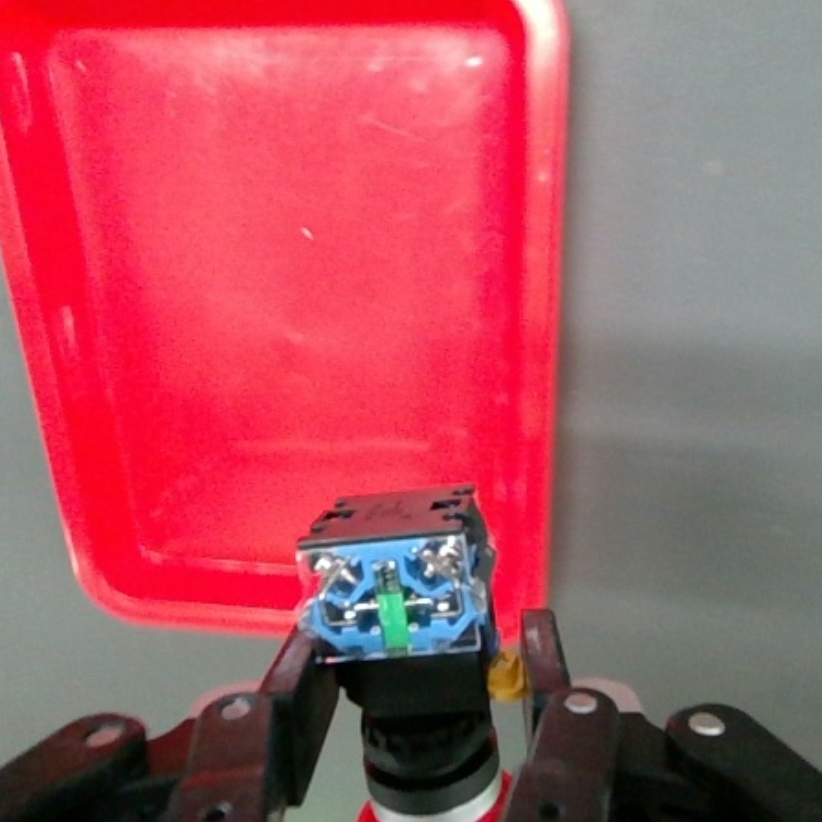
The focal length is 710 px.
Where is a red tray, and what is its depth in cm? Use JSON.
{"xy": [274, 182], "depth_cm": 33.8}
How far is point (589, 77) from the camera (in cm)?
30.6
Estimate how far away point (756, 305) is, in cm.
33.2
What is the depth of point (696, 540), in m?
0.378
